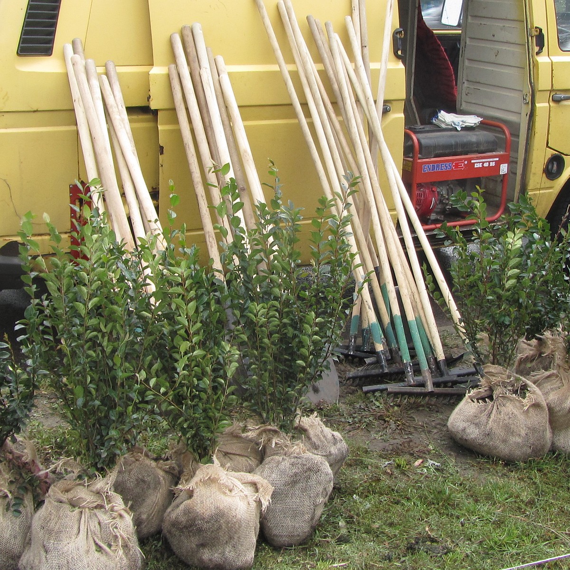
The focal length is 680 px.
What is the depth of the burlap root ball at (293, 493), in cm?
244.3
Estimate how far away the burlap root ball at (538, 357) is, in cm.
333.2
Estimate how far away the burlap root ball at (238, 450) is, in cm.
260.5
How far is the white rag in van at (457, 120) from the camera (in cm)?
509.8
